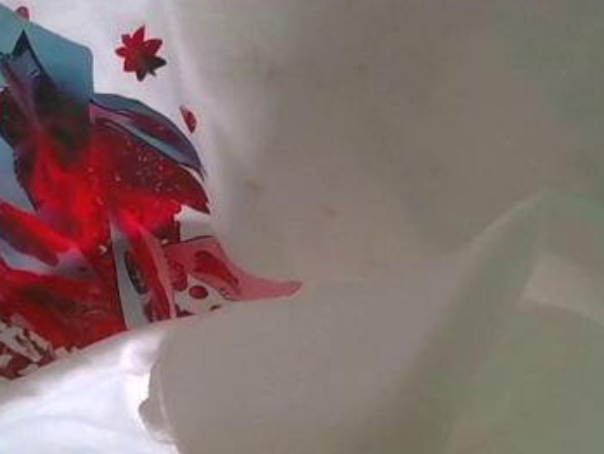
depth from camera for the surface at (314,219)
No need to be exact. About 22 centimeters from the camera.
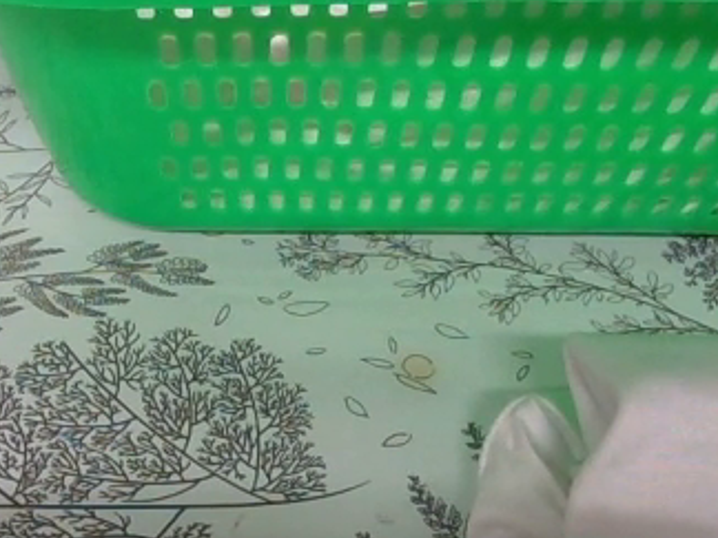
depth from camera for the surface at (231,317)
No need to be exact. About 21 centimeters from the camera.
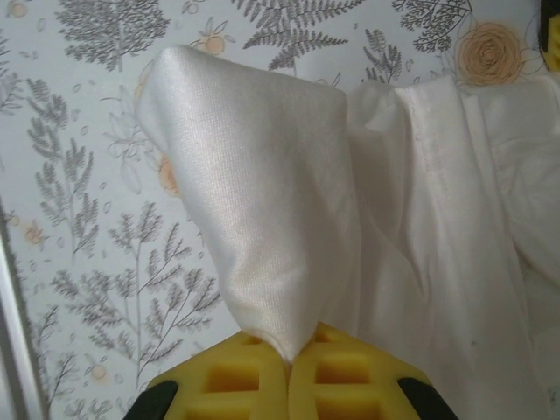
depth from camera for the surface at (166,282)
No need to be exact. About 21 centimeters from the camera.
